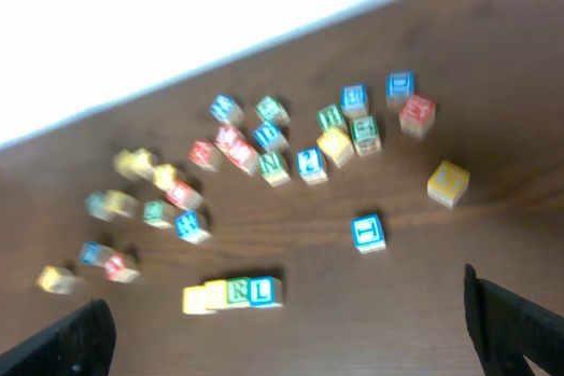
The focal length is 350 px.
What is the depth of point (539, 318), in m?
0.07
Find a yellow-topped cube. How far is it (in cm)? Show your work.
Location: (336, 145)
Opposite edges: (323, 132), (349, 157)
Apparent span = √((349 − 323)² + (157 − 132)²) = 36 px
Actual span ≈ 4.5 cm
Distance from the camera = focal length × actual span ÷ apparent span = 350 × 4.5 ÷ 36 = 43.8 cm
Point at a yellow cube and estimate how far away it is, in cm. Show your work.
Location: (194, 292)
Opposite edges: (199, 286), (199, 314)
Apparent span = 314 − 286 = 28 px
Actual span ≈ 3.3 cm
Distance from the camera = focal length × actual span ÷ apparent span = 350 × 3.3 ÷ 28 = 41.2 cm
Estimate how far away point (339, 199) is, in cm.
43.2
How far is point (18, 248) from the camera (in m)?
0.65
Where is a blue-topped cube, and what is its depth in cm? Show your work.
Location: (268, 136)
Opposite edges: (261, 126), (279, 148)
Apparent span = √((279 − 261)² + (148 − 126)²) = 28 px
Actual span ≈ 4.0 cm
Distance from the camera = focal length × actual span ÷ apparent span = 350 × 4.0 ÷ 28 = 50.0 cm
